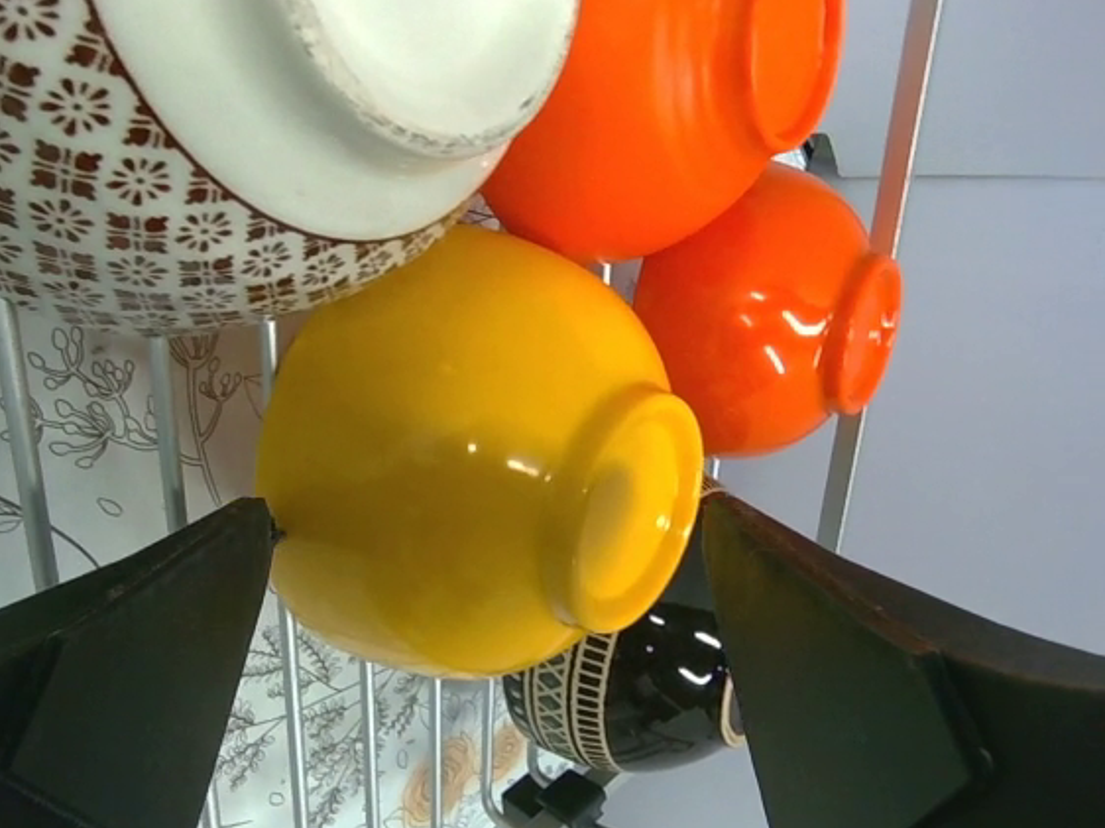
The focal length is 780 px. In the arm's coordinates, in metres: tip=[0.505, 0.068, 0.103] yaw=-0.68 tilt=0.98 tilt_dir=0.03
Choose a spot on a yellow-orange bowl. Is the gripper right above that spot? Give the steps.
Yellow-orange bowl: pixel (455, 427)
Spot straight below the gripper: (485, 513)
Gap right in the image ≈ -0.008 m
Gap up in the image ≈ 0.019 m
Image right, in the arm's axes = (cos(yaw), sin(yaw)) = (cos(-0.68), sin(-0.68)) = (0.778, -0.629)
Image up, in the arm's axes = (-sin(yaw), cos(yaw)) = (0.629, 0.778)
Move = gap right × image right + gap up × image up = -0.008 × (0.778, -0.629) + 0.019 × (0.629, 0.778) = (0.006, 0.020) m
Target = tip + move = (0.505, 0.068) + (0.006, 0.020) = (0.511, 0.088) m
Distance to move = √(0.006² + 0.020²) = 0.021 m
Lined up (within 0.02 m)? 0.021 ≥ 0.02, so no
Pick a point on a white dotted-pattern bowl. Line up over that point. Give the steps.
White dotted-pattern bowl: pixel (101, 152)
Spot straight below the gripper: (485, 513)
Gap right in the image ≈ -0.063 m
Gap up in the image ≈ 0.066 m
Image right, in the arm's axes = (cos(yaw), sin(yaw)) = (cos(-0.68), sin(-0.68)) = (0.778, -0.629)
Image up, in the arm's axes = (-sin(yaw), cos(yaw)) = (0.629, 0.778)
Move = gap right × image right + gap up × image up = -0.063 × (0.778, -0.629) + 0.066 × (0.629, 0.778) = (-0.007, 0.091) m
Target = tip + move = (0.505, 0.068) + (-0.007, 0.091) = (0.498, 0.159) m
Distance to move = √((-0.007)² + 0.091²) = 0.091 m
Lined up to begin with (within 0.02 m)? 0.091 ≥ 0.02, so no
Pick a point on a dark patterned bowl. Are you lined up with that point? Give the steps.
Dark patterned bowl: pixel (649, 689)
Spot straight below the gripper: (485, 513)
Gap right in the image ≈ 0.067 m
Gap up in the image ≈ -0.076 m
Image right, in the arm's axes = (cos(yaw), sin(yaw)) = (cos(-0.68), sin(-0.68)) = (0.778, -0.629)
Image up, in the arm's axes = (-sin(yaw), cos(yaw)) = (0.629, 0.778)
Move = gap right × image right + gap up × image up = 0.067 × (0.778, -0.629) + (-0.076) × (0.629, 0.778) = (0.004, -0.101) m
Target = tip + move = (0.505, 0.068) + (0.004, -0.101) = (0.509, -0.033) m
Distance to move = √(0.004² + (-0.101)²) = 0.101 m
Lined up (within 0.02 m)? 0.101 ≥ 0.02, so no
